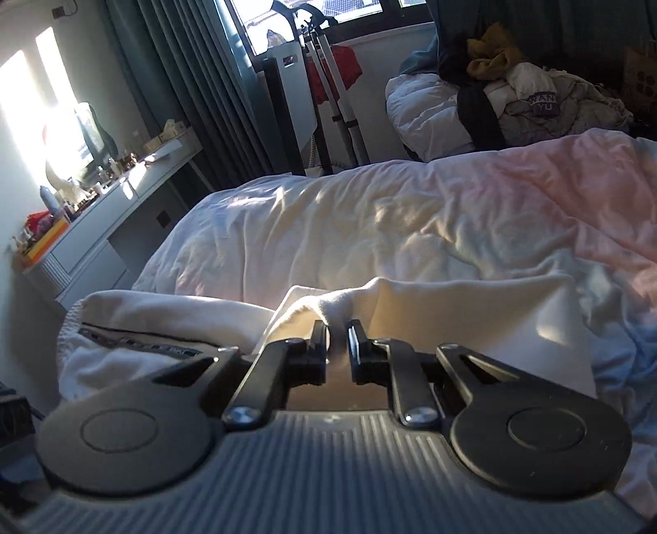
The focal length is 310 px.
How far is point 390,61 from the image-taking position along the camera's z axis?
4.156 ft

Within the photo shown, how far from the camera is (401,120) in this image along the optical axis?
0.956 metres

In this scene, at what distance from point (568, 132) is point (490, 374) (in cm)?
106.2

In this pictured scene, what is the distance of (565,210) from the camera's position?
31.3cm

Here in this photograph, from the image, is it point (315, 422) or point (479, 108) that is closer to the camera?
point (315, 422)

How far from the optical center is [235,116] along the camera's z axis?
157.4 cm

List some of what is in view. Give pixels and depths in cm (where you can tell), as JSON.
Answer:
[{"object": "rumpled white duvet", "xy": [369, 222], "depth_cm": 43.5}, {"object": "drying rack", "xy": [328, 82], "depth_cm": 117.7}, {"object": "cream hoodie", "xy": [472, 311]}]

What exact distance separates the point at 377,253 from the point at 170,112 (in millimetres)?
1902

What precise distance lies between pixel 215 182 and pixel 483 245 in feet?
6.201

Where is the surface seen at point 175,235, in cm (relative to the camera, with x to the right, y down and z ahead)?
(-35.0, -4.9, 60.9)

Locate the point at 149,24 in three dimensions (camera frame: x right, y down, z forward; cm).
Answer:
(-116.0, -145.2, 121.8)

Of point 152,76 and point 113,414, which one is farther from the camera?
point 152,76

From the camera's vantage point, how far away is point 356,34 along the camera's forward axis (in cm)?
125.9

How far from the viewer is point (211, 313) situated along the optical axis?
31.7 centimetres

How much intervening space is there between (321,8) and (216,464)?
184.8cm

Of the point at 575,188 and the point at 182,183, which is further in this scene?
the point at 182,183

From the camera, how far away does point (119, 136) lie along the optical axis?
4.850 feet

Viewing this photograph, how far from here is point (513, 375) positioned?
0.068 metres
